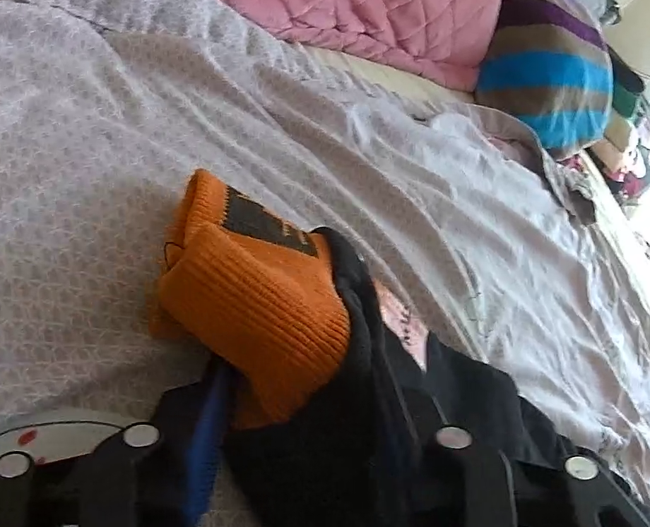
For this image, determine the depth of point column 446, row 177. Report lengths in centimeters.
Depth: 30 centimeters.

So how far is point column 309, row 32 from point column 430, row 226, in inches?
About 7 inches, straight-line.

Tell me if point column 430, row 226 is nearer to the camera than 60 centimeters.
yes

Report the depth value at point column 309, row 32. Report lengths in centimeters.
30 centimeters.

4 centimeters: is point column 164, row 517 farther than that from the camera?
yes

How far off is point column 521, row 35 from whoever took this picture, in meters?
About 0.52 meters.

